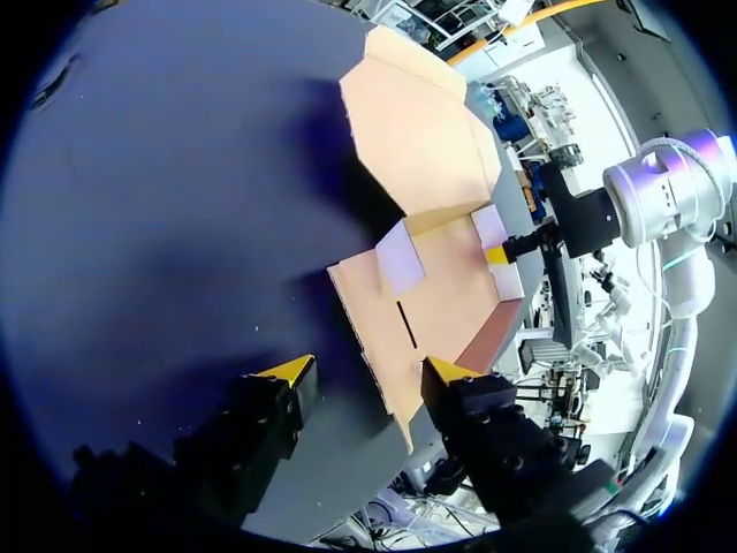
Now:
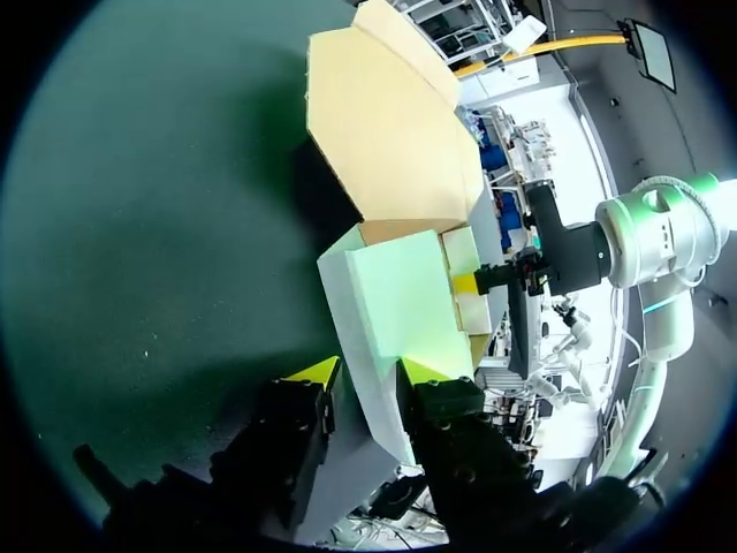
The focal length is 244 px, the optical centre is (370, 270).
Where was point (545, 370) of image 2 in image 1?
[589, 339]
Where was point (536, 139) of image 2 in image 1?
[553, 105]
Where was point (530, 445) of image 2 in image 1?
[578, 419]
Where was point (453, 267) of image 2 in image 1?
[484, 242]
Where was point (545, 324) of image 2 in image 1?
[587, 292]
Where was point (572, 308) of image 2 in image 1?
[610, 273]
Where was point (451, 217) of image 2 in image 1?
[477, 198]
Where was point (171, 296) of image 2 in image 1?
[270, 285]
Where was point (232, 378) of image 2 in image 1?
[319, 341]
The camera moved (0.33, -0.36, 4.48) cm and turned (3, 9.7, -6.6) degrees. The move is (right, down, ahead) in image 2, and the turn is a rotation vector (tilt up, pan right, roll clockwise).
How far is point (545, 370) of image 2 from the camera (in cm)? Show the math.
In image 1: (589, 339)
Lens distortion: too large to triangulate
Depth by eye: about 146.3 cm
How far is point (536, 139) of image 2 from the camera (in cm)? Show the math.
In image 1: (553, 105)
Lens distortion: too large to triangulate
Depth by eye: about 339.2 cm
